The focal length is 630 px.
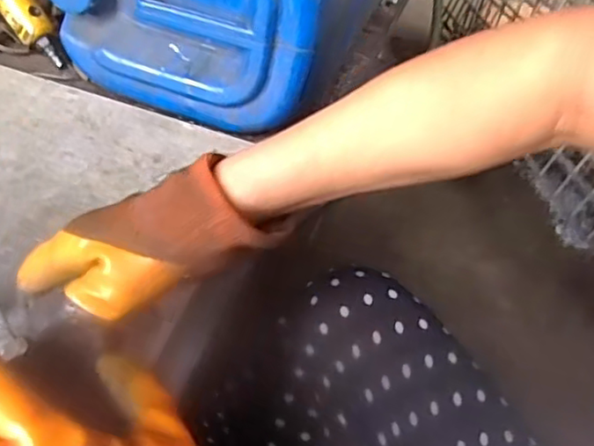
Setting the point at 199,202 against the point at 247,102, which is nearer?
the point at 199,202

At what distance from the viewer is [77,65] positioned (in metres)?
0.667

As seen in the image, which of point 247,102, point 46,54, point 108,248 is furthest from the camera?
point 46,54

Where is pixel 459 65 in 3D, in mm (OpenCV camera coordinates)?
(83, -83, 341)

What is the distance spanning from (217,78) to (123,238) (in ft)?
1.037

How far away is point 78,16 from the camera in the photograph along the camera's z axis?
62.7 cm

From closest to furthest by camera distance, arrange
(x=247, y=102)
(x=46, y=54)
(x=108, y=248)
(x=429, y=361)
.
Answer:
(x=108, y=248), (x=429, y=361), (x=247, y=102), (x=46, y=54)

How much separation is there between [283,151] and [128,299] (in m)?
0.115

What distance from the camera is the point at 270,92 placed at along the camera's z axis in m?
0.596

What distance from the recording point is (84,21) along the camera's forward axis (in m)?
0.628

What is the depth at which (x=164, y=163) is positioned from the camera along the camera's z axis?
1.864 feet

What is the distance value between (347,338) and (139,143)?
10.63 inches

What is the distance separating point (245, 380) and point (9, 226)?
281 mm

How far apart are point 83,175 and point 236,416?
0.297m

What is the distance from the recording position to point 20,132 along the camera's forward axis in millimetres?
564

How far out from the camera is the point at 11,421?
9.81 inches

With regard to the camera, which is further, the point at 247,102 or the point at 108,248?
the point at 247,102

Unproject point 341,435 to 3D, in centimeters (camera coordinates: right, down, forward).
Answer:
(3.1, 16.4, 50.5)

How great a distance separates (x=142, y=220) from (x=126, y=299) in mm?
43

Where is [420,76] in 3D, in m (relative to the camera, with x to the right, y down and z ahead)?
(0.063, -0.078, 0.341)

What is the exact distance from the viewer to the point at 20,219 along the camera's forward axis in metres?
0.482

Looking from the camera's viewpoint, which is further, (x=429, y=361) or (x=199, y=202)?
(x=429, y=361)

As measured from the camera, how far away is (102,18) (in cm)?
62.6
